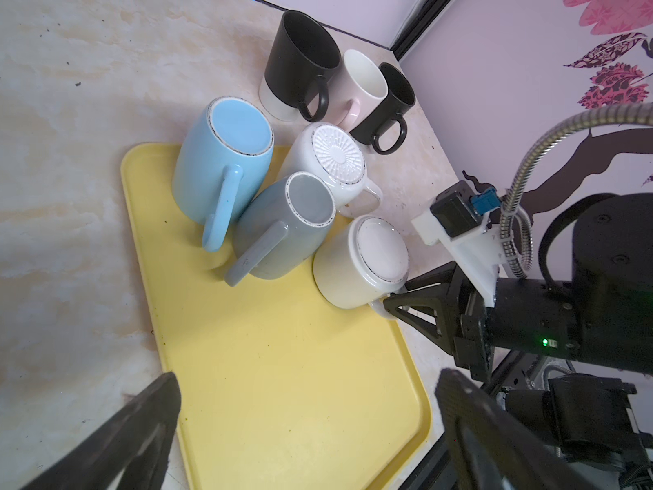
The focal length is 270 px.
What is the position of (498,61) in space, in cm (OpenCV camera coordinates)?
(39.1, -39.3, 63.2)

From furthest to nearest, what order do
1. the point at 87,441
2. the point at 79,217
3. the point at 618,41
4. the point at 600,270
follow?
the point at 618,41
the point at 79,217
the point at 600,270
the point at 87,441

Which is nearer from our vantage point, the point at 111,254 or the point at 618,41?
the point at 111,254

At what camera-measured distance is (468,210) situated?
0.21 m

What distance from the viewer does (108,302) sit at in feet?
0.70

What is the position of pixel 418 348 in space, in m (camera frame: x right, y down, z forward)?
(0.129, 0.136, 0.403)

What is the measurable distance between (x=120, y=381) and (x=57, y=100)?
25.0cm

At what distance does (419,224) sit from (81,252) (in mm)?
284

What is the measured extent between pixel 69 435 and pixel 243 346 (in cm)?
12.9

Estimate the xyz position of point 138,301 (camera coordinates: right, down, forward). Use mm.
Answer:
(-162, 45, 227)

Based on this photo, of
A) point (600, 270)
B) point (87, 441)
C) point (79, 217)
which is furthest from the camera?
point (79, 217)

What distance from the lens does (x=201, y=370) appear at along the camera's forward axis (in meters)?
0.24

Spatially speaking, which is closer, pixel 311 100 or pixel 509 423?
pixel 509 423

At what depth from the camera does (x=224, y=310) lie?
263 mm

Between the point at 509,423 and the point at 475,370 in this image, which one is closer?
the point at 509,423

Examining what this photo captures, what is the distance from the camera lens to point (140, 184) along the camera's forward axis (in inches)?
10.01

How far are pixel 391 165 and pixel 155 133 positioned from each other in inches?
15.70

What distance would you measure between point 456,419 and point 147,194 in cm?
28.9

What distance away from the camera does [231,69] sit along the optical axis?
1.244 ft

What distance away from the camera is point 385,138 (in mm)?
549

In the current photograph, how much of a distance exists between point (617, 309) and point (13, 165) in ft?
1.47

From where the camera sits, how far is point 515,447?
2.57 inches

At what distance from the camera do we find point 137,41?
0.31 meters
